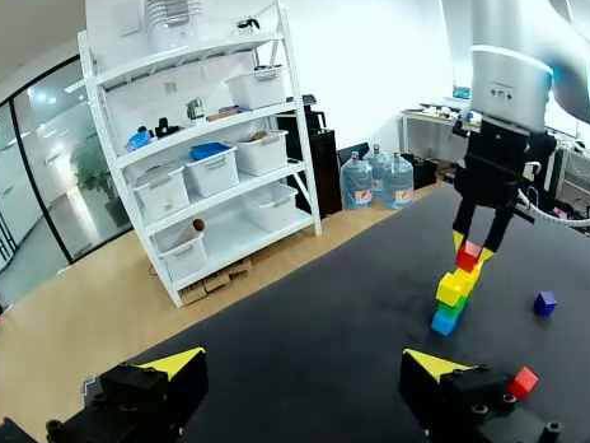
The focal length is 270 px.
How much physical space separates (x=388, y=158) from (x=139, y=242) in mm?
2422

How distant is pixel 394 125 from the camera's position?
272.3cm

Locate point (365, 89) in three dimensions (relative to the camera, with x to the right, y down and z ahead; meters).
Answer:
(0.688, -1.341, 2.400)

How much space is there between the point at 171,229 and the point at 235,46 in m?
1.201

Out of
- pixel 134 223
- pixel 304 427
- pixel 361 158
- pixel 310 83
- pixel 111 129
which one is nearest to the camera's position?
pixel 304 427

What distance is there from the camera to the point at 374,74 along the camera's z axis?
7.792 feet

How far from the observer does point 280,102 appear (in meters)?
1.483

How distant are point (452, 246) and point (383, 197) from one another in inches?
67.59

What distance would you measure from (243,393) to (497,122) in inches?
18.00

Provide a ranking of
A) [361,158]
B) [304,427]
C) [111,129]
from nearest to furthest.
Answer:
1. [304,427]
2. [111,129]
3. [361,158]

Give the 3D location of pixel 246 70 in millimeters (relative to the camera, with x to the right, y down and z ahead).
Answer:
(-357, -1111, 1716)

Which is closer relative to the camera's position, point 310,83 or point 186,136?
point 186,136

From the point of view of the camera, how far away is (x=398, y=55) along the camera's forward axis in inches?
94.79

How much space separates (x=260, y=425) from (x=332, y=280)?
11.37 inches

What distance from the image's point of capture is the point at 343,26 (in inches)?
80.23

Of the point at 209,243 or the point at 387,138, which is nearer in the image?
the point at 209,243

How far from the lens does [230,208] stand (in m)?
1.939

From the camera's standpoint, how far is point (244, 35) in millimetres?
1257

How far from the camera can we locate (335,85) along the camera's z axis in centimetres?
224.0

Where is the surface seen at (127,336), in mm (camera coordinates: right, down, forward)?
(-1034, 665, 1292)

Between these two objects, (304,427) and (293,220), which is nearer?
(304,427)

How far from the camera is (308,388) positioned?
301mm

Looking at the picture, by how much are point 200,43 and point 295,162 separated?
0.959 metres
